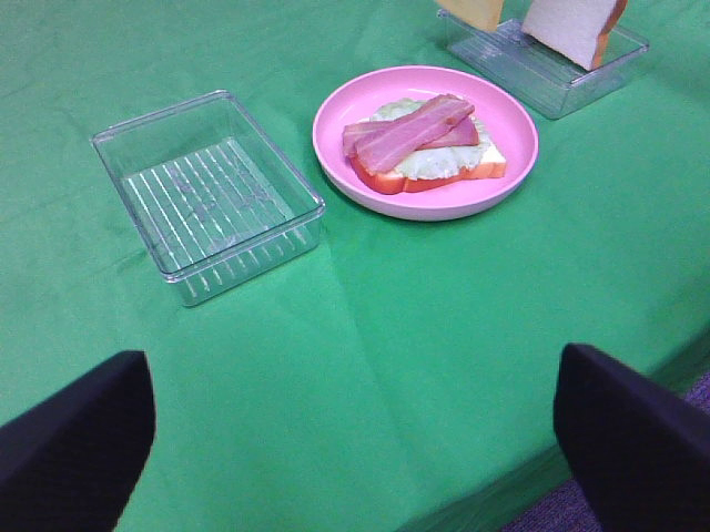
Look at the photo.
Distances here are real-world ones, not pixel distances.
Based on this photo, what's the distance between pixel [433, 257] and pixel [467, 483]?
179 mm
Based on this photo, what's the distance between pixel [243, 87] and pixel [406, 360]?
378 mm
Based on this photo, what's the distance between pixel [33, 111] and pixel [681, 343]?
645 mm
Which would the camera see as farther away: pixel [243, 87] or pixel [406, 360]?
Pixel [243, 87]
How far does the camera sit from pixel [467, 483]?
343 mm
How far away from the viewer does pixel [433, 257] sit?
457 mm
